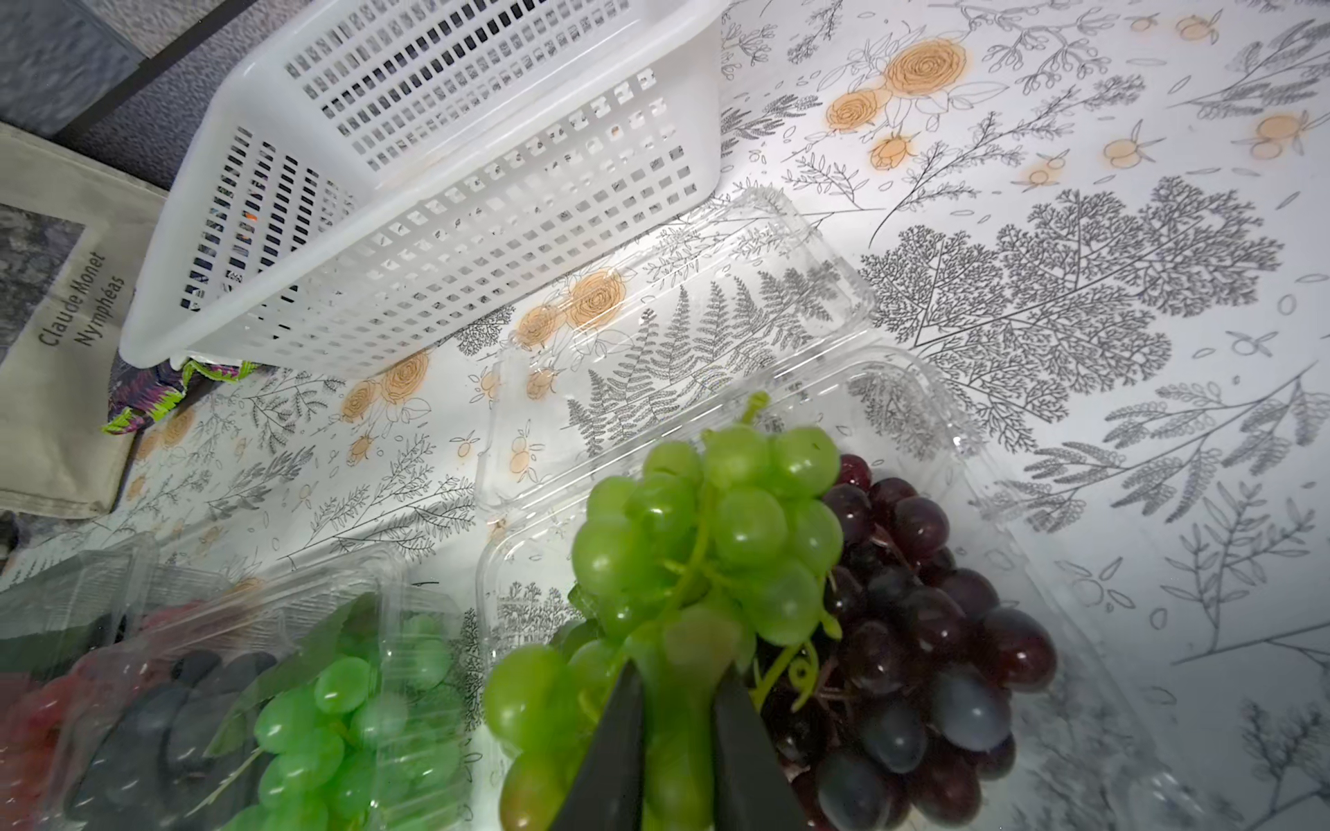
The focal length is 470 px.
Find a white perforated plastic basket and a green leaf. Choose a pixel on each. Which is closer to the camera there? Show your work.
White perforated plastic basket: pixel (404, 140), depth ≈ 38.8 cm
Green leaf: pixel (353, 618), depth ≈ 18.3 cm
Depths: 18.3 < 38.8
Closer to the camera: green leaf
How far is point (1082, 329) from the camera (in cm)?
18.0
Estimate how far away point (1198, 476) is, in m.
0.15
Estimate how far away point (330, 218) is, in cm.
36.2
